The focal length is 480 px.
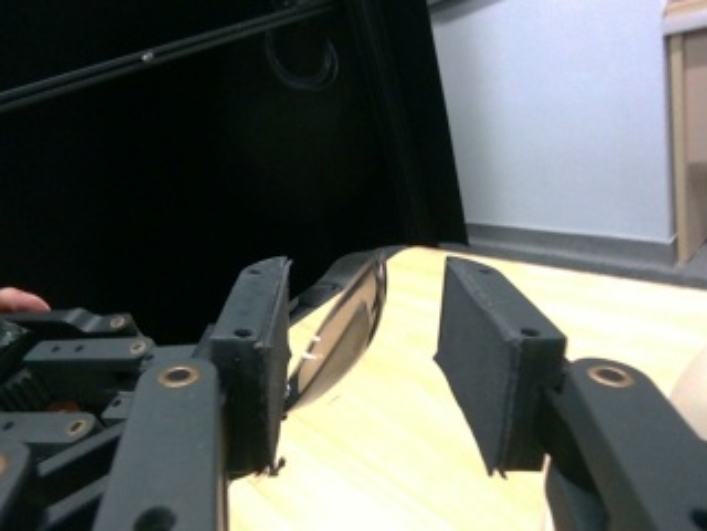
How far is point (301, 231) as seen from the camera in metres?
1.764

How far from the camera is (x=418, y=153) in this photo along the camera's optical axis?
1.726 meters

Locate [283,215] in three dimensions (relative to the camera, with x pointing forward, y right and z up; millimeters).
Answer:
(1704, -250, 178)

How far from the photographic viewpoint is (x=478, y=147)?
6.003ft

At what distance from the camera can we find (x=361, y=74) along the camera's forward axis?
1738mm

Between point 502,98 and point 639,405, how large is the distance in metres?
1.769

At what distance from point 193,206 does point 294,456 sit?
1.209 metres

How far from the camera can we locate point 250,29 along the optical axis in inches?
58.99

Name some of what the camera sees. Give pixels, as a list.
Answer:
- spoon (339,332)

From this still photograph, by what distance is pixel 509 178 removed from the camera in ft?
5.909

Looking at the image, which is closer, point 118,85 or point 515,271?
point 515,271

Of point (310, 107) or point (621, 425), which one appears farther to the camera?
point (310, 107)

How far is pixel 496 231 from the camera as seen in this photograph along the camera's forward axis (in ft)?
6.384

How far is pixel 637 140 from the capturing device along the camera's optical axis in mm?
1426

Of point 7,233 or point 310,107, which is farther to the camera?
point 310,107

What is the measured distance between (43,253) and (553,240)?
5.406 ft

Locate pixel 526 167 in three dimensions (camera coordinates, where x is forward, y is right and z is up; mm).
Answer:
(1723, 607, 346)

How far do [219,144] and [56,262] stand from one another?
59.4 cm
